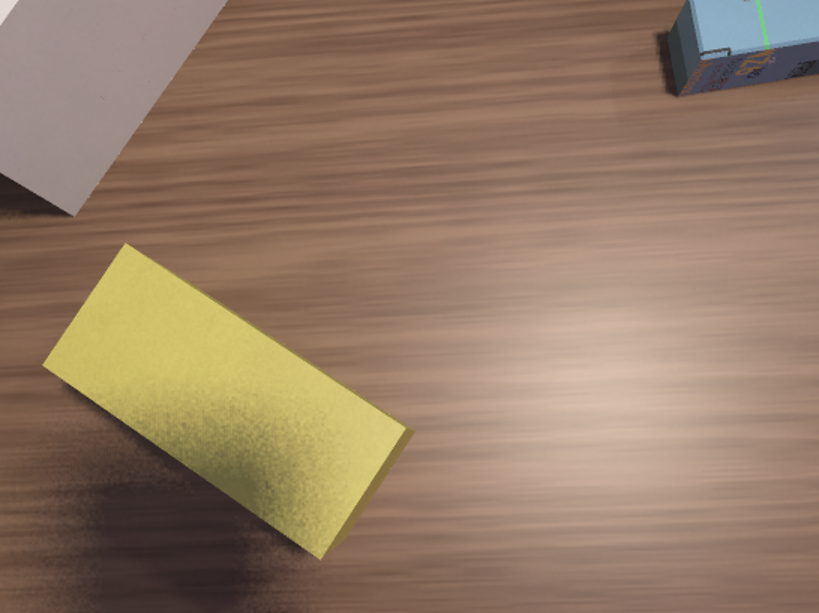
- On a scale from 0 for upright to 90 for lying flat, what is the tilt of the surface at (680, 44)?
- 0°.
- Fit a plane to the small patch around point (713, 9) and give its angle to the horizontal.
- 0°.
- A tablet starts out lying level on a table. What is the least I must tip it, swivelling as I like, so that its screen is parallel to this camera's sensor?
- 9°.
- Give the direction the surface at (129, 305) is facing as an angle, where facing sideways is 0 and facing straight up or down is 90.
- 90°.
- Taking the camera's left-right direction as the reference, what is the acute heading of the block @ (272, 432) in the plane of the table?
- 33°.
